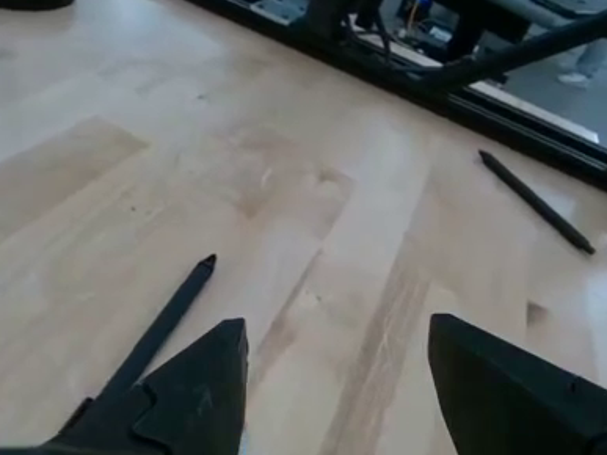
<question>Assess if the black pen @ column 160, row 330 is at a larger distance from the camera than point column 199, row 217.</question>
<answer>Nope.</answer>
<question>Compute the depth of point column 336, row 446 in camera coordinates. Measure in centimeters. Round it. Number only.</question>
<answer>22</answer>
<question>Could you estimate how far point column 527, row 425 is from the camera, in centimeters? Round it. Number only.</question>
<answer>7</answer>
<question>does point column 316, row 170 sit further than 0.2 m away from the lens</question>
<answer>Yep.</answer>
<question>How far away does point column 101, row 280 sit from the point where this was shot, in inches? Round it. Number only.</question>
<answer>10</answer>
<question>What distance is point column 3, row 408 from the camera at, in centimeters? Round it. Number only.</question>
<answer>19</answer>
